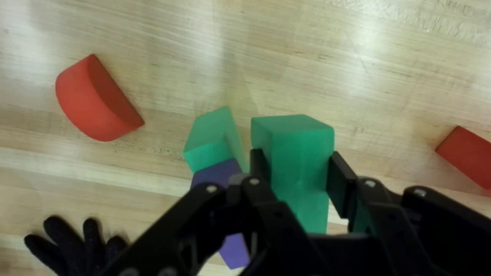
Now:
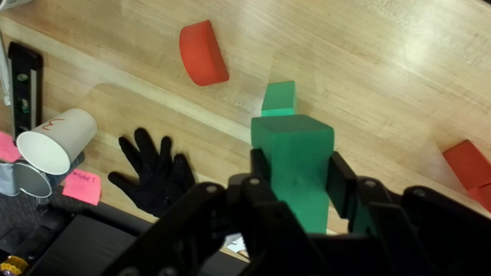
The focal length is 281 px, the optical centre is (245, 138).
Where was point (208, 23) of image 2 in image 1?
[93, 58]
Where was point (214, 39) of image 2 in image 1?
[107, 77]
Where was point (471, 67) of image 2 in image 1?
[433, 36]
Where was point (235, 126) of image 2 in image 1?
[173, 182]
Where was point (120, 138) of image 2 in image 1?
[27, 237]
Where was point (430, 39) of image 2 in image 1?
[374, 13]
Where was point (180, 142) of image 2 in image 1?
[110, 221]
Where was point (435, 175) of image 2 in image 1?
[436, 180]
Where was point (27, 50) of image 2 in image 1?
out of view
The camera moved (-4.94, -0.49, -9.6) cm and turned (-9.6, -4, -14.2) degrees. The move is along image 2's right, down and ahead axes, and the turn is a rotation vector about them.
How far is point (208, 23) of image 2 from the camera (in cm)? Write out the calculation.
In image 1: (93, 58)
Lens distortion: small
Corrected for the turn = (93, 58) rotated by (9.6, 4, 14.2) degrees = (138, -27)
Shift in x = 138 - 208 = -70 px
Pixels from centre = 138 - 245 = -107 px
Depth = (focal length · move right - pixels from centre · move ahead) / shift = (281 · (-4.94) - (-107) · (-9.6)) / (-70) = (-1388.14 - 1027.2) / (-70) = -2415.34 / (-70) = 34.5 cm
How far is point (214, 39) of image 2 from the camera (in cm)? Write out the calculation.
In image 1: (107, 77)
Lens distortion: small
Corrected for the turn = (107, 77) rotated by (9.6, 4, 14.2) degrees = (148, -3)
Shift in x = 148 - 214 = -66 px
Pixels from centre = 148 - 245 = -97 px
Depth = (focal length · move right - pixels from centre · move ahead) / shift = (281 · (-4.94) - (-97) · (-9.6)) / (-66) = (-1388.14 - 931.2) / (-66) = -2319.34 / (-66) = 35.1 cm
